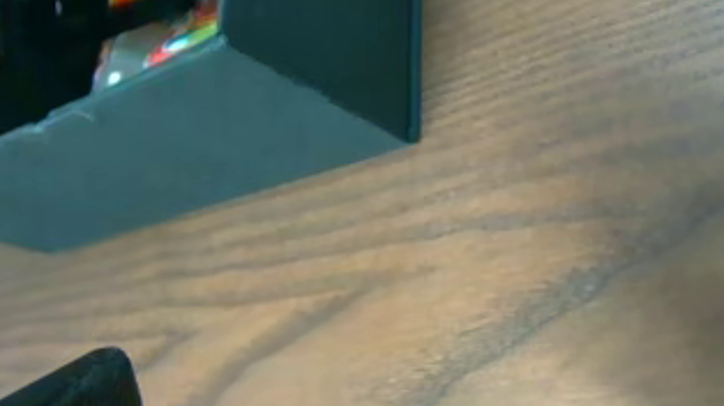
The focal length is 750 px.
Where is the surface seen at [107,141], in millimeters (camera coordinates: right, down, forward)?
(-77, -20, 246)

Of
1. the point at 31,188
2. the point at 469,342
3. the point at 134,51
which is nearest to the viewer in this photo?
the point at 469,342

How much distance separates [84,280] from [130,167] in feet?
0.336

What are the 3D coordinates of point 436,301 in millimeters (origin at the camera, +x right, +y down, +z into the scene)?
(23, 28, 222)

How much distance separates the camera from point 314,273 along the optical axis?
0.845ft

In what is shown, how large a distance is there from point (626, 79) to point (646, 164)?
0.027m

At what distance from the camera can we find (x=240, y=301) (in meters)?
0.278

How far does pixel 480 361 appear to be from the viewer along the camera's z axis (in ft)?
0.676

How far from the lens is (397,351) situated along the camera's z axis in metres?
0.226

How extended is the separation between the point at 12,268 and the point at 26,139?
0.167 m

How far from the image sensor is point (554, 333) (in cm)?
19.4

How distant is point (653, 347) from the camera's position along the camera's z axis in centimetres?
17.5

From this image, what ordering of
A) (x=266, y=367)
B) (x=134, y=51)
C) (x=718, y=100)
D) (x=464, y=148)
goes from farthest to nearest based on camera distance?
(x=134, y=51) → (x=266, y=367) → (x=464, y=148) → (x=718, y=100)

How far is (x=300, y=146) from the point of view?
0.250m

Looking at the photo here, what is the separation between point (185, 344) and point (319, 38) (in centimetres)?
13.1

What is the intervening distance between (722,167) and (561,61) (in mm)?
61

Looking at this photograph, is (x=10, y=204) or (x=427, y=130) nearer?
(x=427, y=130)

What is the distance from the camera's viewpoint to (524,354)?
0.198 metres

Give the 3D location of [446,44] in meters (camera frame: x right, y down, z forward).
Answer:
(0.029, -0.053, 0.249)

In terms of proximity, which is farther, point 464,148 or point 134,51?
point 134,51

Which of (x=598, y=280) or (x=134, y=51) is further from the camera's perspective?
(x=134, y=51)

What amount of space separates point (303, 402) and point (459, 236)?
73 mm

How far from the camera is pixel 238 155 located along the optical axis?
0.841 feet
